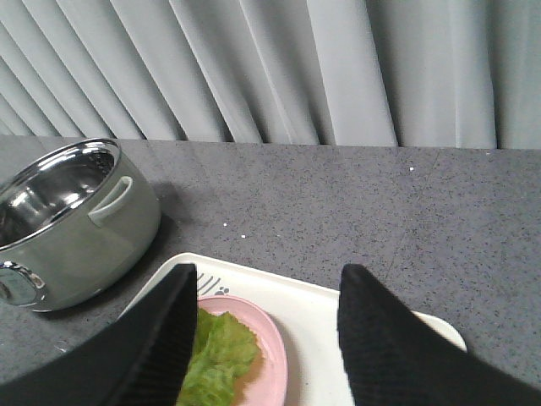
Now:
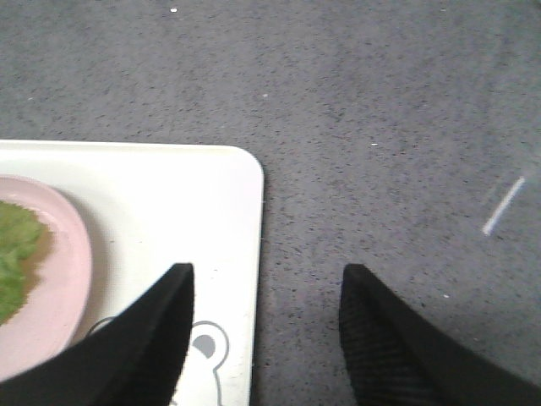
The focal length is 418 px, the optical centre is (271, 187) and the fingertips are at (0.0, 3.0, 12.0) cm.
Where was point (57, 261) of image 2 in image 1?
[260, 387]
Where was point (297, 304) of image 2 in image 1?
out of view
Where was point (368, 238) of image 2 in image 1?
out of view
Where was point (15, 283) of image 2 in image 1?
[226, 397]
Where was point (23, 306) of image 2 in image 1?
out of view
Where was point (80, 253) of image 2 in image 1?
[279, 384]
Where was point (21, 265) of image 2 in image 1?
[234, 382]
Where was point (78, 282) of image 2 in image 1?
[272, 405]
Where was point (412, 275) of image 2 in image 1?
out of view
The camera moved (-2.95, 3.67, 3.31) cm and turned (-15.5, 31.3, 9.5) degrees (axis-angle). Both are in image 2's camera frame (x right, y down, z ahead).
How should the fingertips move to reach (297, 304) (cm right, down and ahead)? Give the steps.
Match in image 1: out of view, so can't triangulate
Estimated depth ≈ 31.1 cm
Right of the camera = (x - centre x) × depth / focal length = (297 - 271) × 31.1 / 418 = 1.9 cm
Down from the camera = (y - centre y) × depth / focal length = (304 - 187) × 31.1 / 418 = 8.7 cm
Offset = (right, down, depth) - fingertips = (1.9, 8.7, 31.1) - (0.0, 3.0, 12.0) = (1.9, 5.7, 19.1) cm
Would closing now pinch that exact spot? no
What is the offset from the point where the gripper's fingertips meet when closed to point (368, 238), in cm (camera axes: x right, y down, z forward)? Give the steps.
Match in image 1: out of view, so can't triangulate
Estimated depth ≈ 33.5 cm
Right of the camera = (x - centre x) × depth / focal length = (368 - 271) × 33.5 / 418 = 7.8 cm
Down from the camera = (y - centre y) × depth / focal length = (238 - 187) × 33.5 / 418 = 4.1 cm
Offset = (right, down, depth) - fingertips = (7.8, 4.1, 33.5) - (0.0, 3.0, 12.0) = (7.8, 1.1, 21.5) cm
Would closing now pinch that exact spot? no
